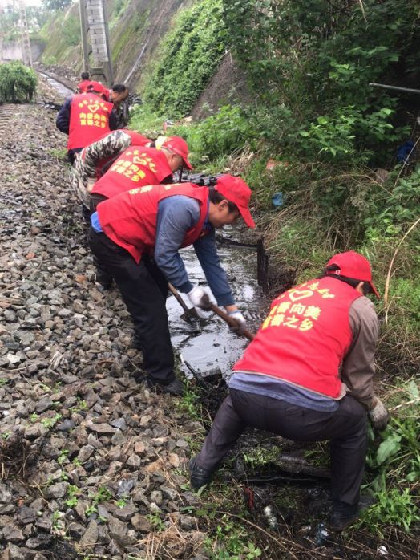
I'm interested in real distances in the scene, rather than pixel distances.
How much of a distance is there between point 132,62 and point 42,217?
19.7 meters

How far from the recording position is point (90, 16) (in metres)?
12.9

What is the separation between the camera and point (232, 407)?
8.90 feet

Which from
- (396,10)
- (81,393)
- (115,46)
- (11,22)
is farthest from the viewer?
(11,22)

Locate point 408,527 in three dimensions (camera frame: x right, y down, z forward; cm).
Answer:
(104, 130, 260)

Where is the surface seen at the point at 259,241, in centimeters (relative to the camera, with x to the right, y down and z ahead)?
(58, -46, 582)

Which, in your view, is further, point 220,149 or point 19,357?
point 220,149

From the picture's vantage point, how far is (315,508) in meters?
2.94

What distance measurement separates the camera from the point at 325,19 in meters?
5.58

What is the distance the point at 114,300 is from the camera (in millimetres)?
4984

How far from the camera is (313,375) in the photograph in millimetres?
2396

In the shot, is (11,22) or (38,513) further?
(11,22)

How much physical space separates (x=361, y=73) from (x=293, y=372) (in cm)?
398

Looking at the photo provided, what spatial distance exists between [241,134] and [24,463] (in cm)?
692

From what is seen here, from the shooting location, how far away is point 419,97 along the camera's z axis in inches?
229

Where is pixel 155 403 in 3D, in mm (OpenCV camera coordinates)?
(-398, 898, 3580)

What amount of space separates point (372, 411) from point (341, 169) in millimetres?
3410

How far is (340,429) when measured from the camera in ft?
8.35

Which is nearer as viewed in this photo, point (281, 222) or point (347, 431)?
point (347, 431)

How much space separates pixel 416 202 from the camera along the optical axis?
15.7 ft

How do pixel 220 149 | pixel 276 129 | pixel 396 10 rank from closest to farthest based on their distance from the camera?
pixel 396 10
pixel 276 129
pixel 220 149

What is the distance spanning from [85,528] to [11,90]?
57.7 ft

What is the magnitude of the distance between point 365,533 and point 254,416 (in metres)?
0.96
